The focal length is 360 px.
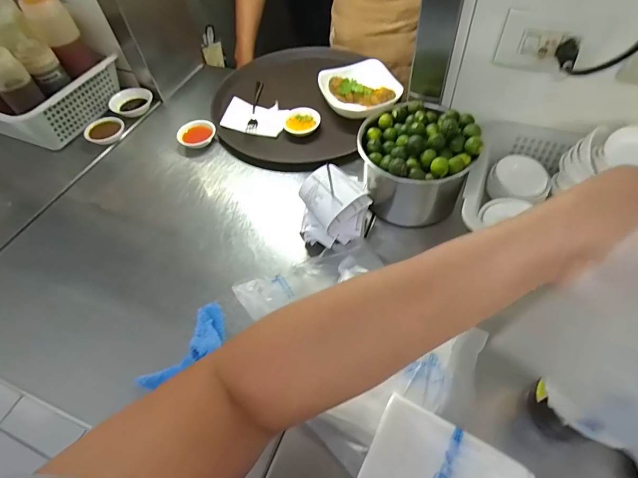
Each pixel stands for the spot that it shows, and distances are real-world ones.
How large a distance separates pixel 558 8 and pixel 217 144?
1.939 feet

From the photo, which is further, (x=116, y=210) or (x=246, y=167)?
(x=116, y=210)

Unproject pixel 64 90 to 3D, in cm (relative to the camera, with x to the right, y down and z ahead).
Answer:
(-48.8, -28.6, 71.3)

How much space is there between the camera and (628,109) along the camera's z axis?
489mm

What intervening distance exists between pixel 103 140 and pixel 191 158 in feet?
0.669

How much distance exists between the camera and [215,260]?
590mm

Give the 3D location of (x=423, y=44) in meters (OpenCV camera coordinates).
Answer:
(0.151, -0.281, 0.517)

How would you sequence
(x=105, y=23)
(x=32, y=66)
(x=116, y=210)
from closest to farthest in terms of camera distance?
(x=32, y=66), (x=105, y=23), (x=116, y=210)

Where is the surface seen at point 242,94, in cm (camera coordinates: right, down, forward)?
(-16.9, -32.2, 80.8)

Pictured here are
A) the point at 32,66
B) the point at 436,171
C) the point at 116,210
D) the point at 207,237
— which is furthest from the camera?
the point at 116,210

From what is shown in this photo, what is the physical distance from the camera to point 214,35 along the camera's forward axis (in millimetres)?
1148

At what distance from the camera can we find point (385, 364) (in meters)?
0.221

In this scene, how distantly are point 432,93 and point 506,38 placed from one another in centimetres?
12.8

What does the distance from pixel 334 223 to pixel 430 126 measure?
0.678ft

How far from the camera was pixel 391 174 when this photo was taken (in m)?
0.497

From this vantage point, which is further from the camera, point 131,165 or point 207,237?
point 131,165

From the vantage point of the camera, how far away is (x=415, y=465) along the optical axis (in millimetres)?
381

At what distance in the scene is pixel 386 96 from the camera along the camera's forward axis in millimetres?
723

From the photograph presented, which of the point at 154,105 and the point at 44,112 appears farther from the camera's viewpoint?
the point at 154,105

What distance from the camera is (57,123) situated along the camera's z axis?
28.59 inches

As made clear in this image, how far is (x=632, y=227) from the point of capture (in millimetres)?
168

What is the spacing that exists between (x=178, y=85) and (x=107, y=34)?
162mm

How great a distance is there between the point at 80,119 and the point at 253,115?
36.7cm
